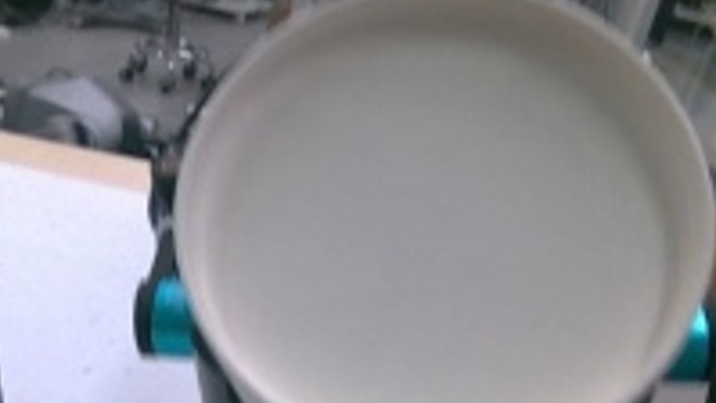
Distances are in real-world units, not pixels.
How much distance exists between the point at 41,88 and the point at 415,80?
204.9 cm

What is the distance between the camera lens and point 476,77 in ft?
0.301

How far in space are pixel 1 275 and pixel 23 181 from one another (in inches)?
5.61

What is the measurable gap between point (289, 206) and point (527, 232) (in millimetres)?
29

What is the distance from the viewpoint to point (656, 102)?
10.4 cm

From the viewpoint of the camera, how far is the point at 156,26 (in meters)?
3.875

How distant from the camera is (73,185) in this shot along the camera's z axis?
0.565 meters

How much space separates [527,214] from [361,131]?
0.87 inches

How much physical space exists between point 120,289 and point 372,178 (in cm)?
38.1

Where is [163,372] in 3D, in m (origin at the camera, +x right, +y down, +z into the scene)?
(-0.096, 0.085, 0.374)

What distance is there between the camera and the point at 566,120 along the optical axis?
95mm

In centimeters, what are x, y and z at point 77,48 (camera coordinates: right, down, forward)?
(-122.2, -66.3, 335.9)

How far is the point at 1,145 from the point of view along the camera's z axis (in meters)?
0.629

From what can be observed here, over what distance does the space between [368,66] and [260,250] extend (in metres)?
0.025

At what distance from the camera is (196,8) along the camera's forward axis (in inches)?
163.86

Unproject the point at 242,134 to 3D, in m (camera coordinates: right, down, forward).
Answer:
(-0.013, -0.007, 0.089)

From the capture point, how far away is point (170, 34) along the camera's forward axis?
3351mm

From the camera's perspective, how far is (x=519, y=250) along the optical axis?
3.85 inches
